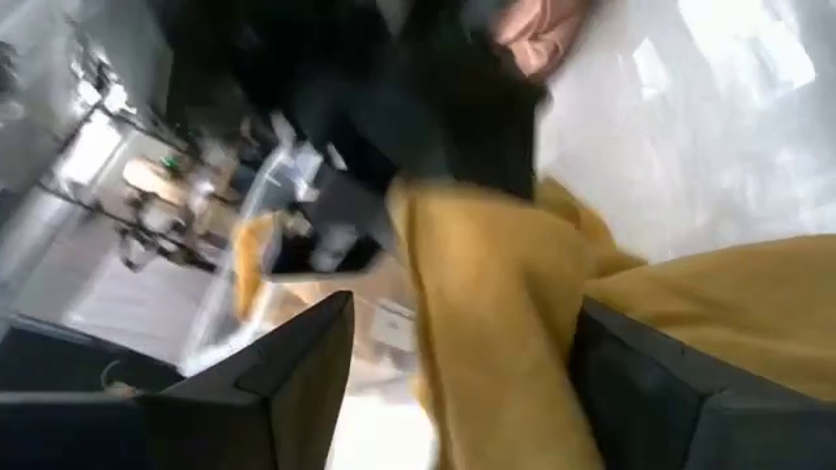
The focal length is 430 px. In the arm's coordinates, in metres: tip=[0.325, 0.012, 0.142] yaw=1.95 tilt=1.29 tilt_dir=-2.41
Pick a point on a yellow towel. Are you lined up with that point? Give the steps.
Yellow towel: pixel (497, 300)
Where the gripper would land if it went straight down: (714, 442)
Offset right in the picture ≈ 0.018 m (as if seen from straight overhead; perspective puts the point's pixel left of the landing spot)
Offset up in the picture ≈ -0.009 m (as if seen from straight overhead; perspective puts the point's pixel above the landing spot)
Picture right, in the arm's axes = (cos(yaw), sin(yaw)) = (cos(1.95), sin(1.95)) = (-0.370, 0.929)
Picture up, in the arm's axes = (-sin(yaw), cos(yaw)) = (-0.929, -0.370)
Move = offset right × picture right + offset up × picture up = 0.018 × (-0.370, 0.929) + (-0.009) × (-0.929, -0.370) = (0.002, 0.020) m
Target = tip + move = (0.325, 0.012) + (0.002, 0.020) = (0.327, 0.032) m
Length of the move = √(0.002² + 0.020²) = 0.02010 m
Lined up (within 0.02 m)? 0.02010 ≥ 0.02, so no
